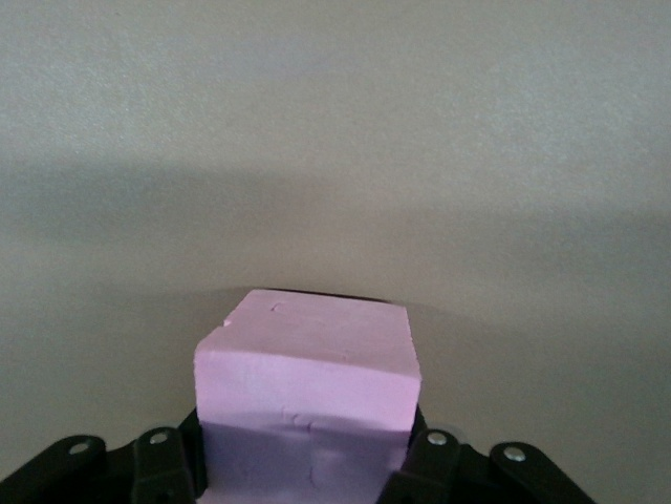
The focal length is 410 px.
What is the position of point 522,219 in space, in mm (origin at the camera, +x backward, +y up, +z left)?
(-164, 15, -75)

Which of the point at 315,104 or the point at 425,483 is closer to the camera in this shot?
the point at 425,483

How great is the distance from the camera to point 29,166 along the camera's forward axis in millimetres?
165

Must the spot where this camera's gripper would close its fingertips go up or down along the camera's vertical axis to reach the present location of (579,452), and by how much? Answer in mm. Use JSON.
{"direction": "down", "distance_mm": 28}

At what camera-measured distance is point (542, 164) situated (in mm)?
159

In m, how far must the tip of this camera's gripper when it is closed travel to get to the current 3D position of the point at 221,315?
0.06

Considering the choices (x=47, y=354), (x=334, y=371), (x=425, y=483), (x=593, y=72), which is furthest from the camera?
(x=47, y=354)

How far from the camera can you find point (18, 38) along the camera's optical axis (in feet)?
0.51

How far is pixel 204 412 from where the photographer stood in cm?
11.8

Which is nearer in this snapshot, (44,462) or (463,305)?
(44,462)

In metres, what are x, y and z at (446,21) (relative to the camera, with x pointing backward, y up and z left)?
(-0.149, 0.087, -0.040)

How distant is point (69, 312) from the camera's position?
0.18 m

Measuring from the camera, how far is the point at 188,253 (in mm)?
171

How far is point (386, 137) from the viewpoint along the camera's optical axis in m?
0.16

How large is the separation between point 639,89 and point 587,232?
0.06m

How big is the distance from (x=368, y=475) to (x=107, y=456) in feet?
0.24

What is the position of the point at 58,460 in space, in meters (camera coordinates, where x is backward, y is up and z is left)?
(-0.099, -0.050, 0.069)

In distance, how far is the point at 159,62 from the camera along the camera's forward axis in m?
0.15

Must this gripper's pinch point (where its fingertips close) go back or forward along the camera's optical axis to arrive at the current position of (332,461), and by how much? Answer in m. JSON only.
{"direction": "back", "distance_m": 0.047}

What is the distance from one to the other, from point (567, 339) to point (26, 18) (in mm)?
252

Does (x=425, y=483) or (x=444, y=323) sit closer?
(x=425, y=483)

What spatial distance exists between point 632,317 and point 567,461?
7.3cm

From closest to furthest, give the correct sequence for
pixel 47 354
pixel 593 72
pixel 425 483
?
pixel 425 483 → pixel 593 72 → pixel 47 354

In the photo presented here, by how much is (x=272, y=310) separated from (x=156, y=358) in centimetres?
7.5

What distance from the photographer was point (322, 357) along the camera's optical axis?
0.374 feet

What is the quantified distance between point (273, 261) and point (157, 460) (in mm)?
87

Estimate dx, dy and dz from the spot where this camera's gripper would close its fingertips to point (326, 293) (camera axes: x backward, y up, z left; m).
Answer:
(-0.010, 0.046, -0.005)
